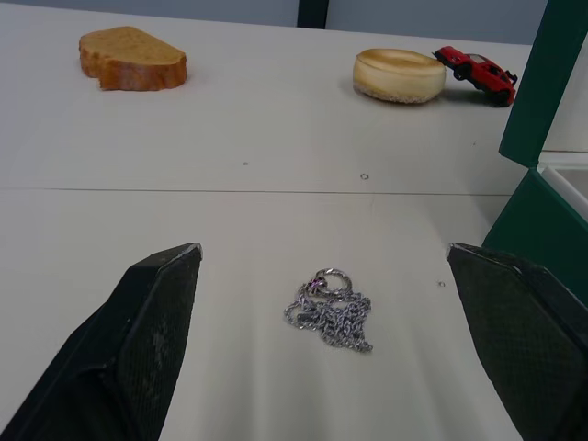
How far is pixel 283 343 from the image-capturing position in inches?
6.53

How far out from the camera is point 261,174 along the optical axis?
0.260 m

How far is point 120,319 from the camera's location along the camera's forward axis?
0.063 meters

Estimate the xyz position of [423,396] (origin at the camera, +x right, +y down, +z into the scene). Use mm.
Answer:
(55, 75, 152)

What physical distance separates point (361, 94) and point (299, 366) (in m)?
0.301

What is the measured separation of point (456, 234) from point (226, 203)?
0.147 metres

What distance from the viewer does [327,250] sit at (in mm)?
209

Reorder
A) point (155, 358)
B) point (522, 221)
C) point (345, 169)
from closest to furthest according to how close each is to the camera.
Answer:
point (155, 358) → point (522, 221) → point (345, 169)

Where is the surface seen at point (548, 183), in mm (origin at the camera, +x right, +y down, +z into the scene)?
(124, -18, 174)

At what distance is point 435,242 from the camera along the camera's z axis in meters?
0.221

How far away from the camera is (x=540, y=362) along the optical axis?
0.215 feet

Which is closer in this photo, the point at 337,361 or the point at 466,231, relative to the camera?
the point at 337,361

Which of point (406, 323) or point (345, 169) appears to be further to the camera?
point (345, 169)

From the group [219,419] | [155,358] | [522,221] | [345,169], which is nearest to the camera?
[155,358]

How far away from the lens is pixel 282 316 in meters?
0.176

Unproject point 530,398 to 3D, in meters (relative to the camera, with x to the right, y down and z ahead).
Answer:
(0.045, 0.034, 0.068)

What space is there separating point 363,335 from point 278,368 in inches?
1.65

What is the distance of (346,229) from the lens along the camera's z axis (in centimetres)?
22.4

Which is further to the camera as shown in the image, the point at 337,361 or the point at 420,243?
the point at 420,243

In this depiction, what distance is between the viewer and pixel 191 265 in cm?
9.4

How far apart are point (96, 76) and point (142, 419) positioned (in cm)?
37.7

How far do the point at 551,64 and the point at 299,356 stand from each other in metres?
0.177

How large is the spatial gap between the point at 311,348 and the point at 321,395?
2.1 cm
